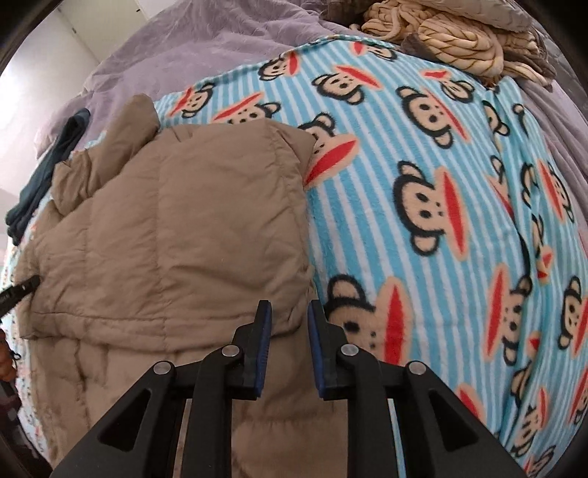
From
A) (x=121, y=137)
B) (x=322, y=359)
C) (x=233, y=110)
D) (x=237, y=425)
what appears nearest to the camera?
(x=322, y=359)

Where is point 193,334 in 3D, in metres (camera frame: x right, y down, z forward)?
(-0.056, 0.050, 0.120)

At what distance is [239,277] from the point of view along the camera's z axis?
125 mm

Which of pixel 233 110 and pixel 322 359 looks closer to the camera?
pixel 322 359

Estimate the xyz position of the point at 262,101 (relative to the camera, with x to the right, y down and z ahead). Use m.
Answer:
(-0.032, -0.183, 0.232)

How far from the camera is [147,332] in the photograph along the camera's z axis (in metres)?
0.12

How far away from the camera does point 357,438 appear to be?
0.04 meters

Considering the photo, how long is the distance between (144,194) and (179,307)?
0.10 metres

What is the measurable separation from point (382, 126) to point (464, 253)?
0.447 feet

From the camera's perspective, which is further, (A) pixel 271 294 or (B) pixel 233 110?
(B) pixel 233 110

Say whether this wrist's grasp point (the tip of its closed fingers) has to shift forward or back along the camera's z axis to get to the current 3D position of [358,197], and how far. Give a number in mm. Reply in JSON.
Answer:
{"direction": "forward", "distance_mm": 33}

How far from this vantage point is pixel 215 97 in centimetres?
25.2

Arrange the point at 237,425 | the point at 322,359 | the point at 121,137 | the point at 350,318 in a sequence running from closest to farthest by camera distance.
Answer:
the point at 322,359, the point at 237,425, the point at 350,318, the point at 121,137

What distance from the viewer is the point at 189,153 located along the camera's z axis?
160 millimetres

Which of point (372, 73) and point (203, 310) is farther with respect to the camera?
point (372, 73)

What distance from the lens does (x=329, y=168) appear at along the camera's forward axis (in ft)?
0.58

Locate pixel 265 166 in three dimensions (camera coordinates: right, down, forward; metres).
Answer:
(-0.015, -0.057, 0.145)

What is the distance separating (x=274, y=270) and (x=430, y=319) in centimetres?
11.2

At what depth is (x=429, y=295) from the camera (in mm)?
133

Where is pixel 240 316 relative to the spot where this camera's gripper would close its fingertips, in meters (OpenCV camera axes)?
(-0.027, 0.000, -0.009)

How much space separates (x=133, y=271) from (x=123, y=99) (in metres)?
0.53

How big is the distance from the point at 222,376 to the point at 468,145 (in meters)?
0.27

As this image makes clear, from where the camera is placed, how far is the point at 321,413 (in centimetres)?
9.9

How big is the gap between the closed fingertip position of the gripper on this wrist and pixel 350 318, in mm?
41

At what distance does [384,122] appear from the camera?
0.18 metres

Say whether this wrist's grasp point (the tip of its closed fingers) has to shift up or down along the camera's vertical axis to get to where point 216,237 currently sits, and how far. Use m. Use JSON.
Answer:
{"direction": "up", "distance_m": 0.044}

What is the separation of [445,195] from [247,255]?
0.16 metres
